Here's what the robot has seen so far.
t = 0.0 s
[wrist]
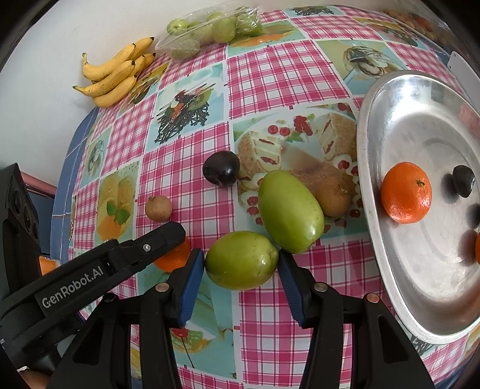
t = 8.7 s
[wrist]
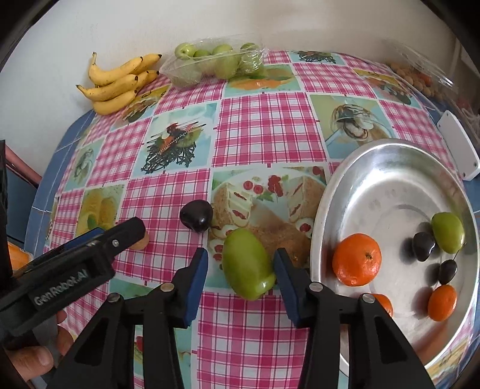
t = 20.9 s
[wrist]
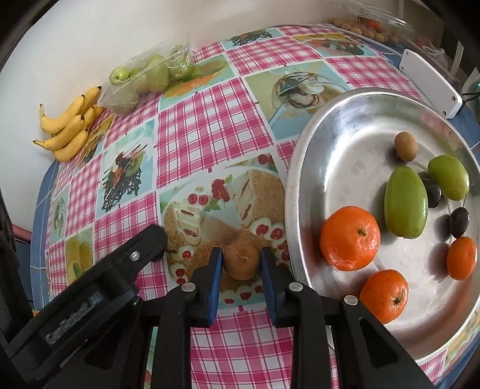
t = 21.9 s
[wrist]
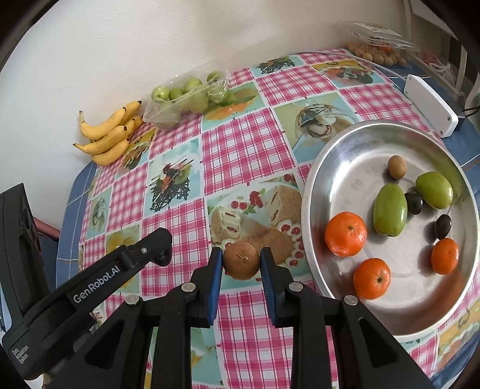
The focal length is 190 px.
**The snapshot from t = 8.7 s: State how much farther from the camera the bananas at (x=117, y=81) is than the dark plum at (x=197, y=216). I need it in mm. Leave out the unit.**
120

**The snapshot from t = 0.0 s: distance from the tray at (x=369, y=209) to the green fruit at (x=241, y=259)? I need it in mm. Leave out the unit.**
77

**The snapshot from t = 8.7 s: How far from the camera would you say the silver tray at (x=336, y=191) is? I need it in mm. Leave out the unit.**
127

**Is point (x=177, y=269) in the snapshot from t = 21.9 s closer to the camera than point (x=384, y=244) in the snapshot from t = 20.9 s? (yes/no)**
No

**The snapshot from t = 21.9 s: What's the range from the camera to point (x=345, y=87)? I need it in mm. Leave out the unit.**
226

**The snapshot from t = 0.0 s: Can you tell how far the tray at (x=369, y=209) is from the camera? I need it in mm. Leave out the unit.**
82

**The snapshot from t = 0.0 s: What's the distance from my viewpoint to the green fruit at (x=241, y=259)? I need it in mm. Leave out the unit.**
101

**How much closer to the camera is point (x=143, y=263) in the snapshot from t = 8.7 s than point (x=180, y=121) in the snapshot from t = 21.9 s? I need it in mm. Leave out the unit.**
165

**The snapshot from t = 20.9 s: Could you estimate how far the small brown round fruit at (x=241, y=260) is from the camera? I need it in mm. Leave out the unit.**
114

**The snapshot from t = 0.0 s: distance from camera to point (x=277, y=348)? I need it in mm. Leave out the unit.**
108

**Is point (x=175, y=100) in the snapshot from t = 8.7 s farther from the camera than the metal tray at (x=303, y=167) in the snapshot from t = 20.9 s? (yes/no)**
Yes

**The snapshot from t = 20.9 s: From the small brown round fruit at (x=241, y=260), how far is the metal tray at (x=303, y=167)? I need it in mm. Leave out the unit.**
71

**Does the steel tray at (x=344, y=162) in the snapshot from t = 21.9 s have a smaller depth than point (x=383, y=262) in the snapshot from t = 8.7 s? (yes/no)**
No

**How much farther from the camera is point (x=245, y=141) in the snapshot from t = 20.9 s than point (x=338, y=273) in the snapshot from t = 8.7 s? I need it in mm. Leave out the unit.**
52

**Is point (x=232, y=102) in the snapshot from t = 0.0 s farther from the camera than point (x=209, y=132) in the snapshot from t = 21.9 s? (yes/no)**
No

